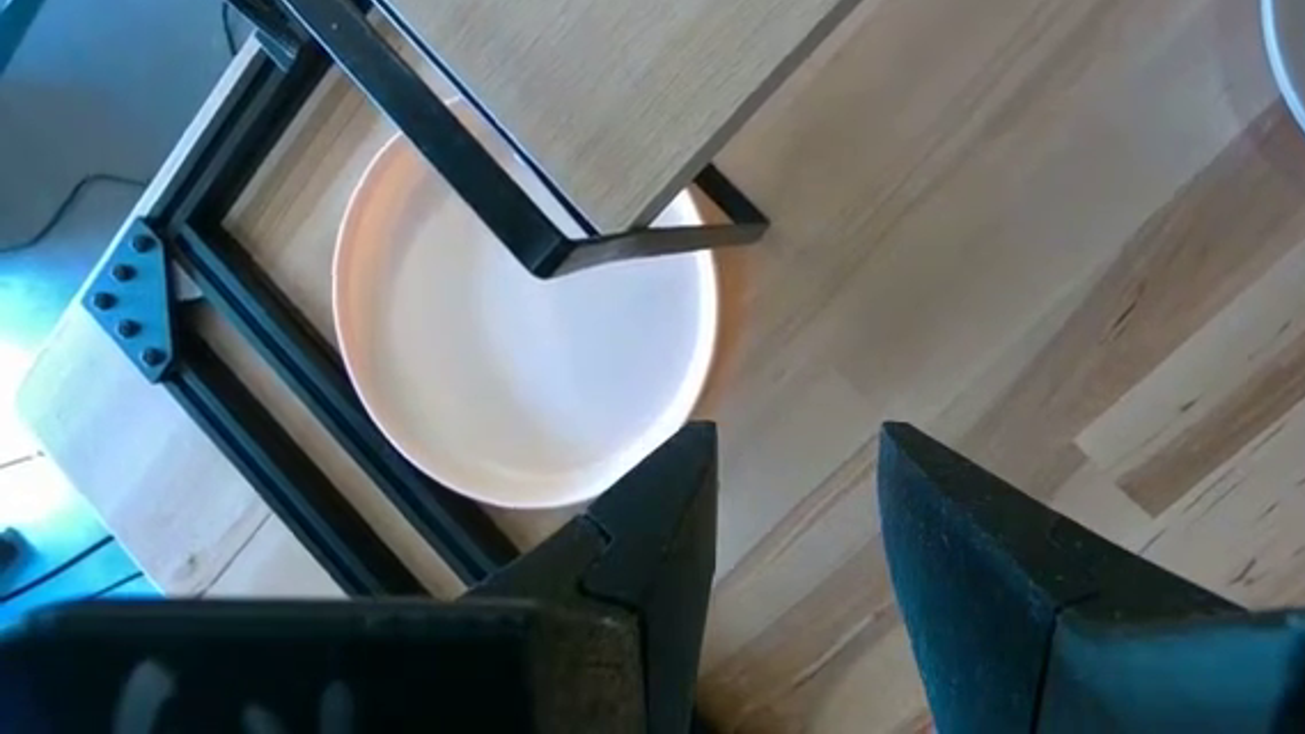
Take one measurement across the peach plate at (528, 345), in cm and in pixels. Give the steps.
True span ~ 18.3 cm
Edge pixels: (333, 280), (690, 413)
Span in the image = sqrt((690 - 333)**2 + (413 - 280)**2) = 381 px
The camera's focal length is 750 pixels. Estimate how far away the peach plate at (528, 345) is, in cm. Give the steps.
Distance from the camera = focal length * true span / span in the image = 750 * 18.3 / 381 = 36.0 cm
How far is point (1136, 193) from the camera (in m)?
0.285
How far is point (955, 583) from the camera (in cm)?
7.8
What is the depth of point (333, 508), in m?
0.370
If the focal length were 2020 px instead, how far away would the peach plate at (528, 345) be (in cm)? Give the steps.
Distance from the camera = focal length * true span / span in the image = 2020 * 18.3 / 381 = 97.0 cm
